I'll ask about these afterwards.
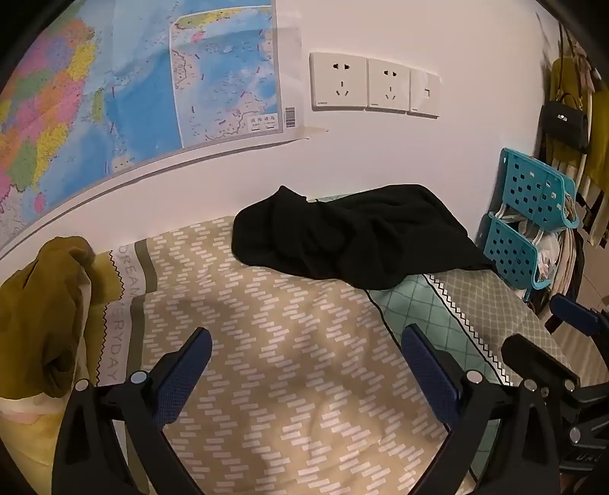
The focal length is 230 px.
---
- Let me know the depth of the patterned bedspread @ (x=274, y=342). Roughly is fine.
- 22 centimeters
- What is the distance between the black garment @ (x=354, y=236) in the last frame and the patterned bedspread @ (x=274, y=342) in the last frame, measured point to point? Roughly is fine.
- 14 centimeters
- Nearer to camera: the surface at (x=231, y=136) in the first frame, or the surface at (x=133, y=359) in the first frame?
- the surface at (x=133, y=359) in the first frame
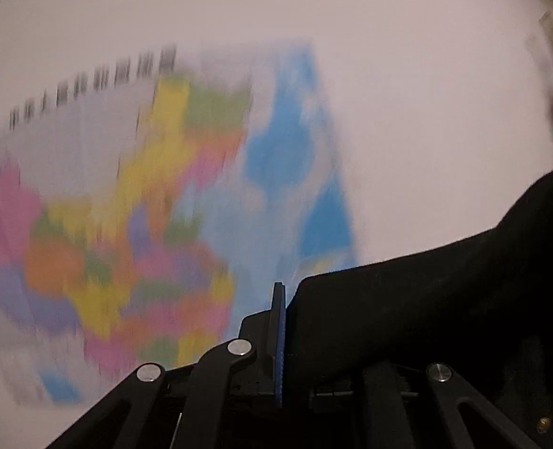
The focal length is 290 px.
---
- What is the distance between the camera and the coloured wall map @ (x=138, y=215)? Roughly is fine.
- 44 centimeters
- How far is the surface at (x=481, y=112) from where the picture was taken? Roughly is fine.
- 59 centimeters
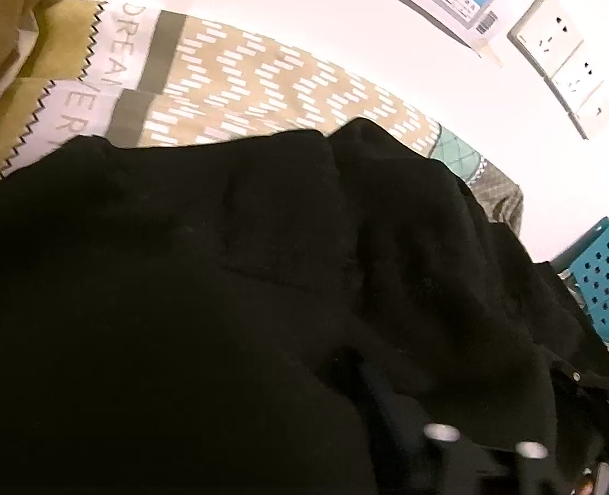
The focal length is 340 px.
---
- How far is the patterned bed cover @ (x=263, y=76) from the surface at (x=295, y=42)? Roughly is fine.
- 5 centimeters
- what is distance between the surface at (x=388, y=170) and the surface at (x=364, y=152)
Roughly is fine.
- 2 centimeters
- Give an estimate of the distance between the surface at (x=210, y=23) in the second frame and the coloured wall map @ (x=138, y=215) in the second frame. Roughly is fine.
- 38 centimeters
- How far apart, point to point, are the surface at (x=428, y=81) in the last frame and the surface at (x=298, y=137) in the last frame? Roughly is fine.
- 23 centimeters
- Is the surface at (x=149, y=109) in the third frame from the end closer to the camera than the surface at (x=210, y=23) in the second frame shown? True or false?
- true
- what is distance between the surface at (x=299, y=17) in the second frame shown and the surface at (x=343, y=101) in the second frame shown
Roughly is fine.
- 21 centimeters
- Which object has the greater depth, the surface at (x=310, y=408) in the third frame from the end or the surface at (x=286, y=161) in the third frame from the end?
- the surface at (x=286, y=161) in the third frame from the end
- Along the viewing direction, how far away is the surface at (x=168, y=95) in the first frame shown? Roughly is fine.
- 20 centimeters
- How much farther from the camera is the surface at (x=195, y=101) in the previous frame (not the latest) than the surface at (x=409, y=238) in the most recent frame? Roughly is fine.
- 29 centimeters
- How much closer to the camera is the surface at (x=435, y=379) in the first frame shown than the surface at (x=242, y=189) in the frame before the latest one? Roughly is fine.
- 41 centimeters
